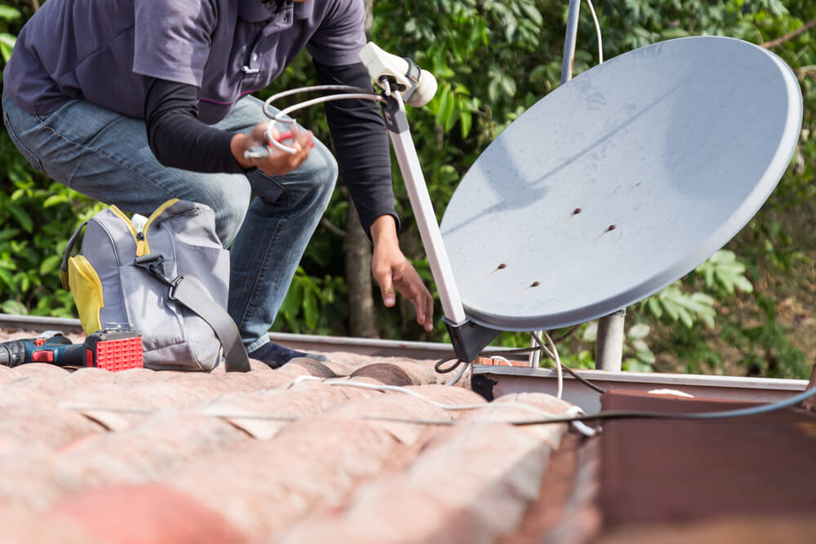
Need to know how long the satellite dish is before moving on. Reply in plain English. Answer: Around 0.76 m, longest side.
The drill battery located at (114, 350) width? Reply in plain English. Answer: roughly 0.08 m
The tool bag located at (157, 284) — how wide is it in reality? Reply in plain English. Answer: 0.34 m
